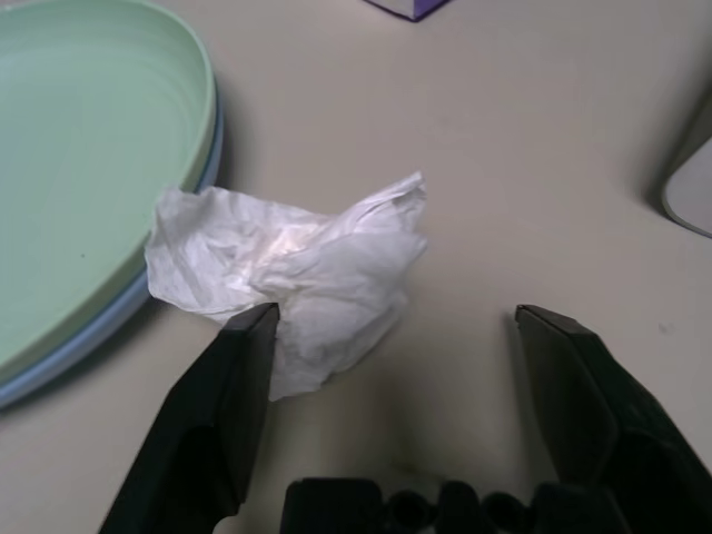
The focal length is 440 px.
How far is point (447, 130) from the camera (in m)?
0.171
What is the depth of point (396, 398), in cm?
12.4
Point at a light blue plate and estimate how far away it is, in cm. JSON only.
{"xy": [78, 350], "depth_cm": 12.0}
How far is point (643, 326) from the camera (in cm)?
12.6
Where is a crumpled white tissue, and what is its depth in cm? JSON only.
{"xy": [294, 267], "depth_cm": 11.5}
